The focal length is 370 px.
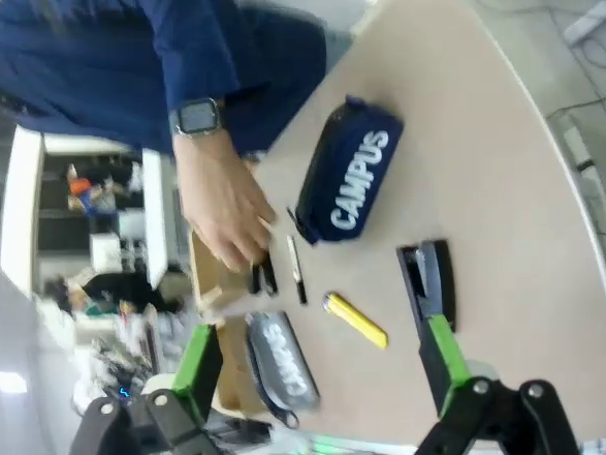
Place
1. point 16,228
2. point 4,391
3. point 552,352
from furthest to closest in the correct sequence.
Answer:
1. point 16,228
2. point 4,391
3. point 552,352

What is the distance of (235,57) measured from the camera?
406 mm

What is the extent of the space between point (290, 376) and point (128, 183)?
4358 millimetres

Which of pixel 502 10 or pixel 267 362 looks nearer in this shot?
pixel 267 362

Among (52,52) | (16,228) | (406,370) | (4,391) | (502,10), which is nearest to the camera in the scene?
(406,370)

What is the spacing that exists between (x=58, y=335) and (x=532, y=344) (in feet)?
22.12

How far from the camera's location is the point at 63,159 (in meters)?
5.99

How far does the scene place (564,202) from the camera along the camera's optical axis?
0.949ft

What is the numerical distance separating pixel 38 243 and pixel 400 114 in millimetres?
6904

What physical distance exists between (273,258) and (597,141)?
972 mm

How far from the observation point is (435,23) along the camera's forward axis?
40.6cm

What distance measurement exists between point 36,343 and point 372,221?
662.4cm

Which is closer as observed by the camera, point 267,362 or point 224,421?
point 267,362

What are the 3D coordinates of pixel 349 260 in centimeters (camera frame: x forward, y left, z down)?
(57.0, -7.2, 5.0)

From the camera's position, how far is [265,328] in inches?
28.67

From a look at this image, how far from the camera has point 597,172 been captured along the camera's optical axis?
0.83 m

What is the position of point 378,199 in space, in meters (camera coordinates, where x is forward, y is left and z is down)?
(0.514, -0.106, -0.040)

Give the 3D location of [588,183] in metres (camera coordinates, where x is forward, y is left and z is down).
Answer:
(0.832, -0.819, -0.128)

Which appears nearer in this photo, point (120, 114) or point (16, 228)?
point (120, 114)

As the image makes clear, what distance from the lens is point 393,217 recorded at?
0.49 metres

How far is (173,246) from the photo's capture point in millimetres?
2004

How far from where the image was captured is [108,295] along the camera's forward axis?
109.44 inches

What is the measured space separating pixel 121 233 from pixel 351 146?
5.24 meters
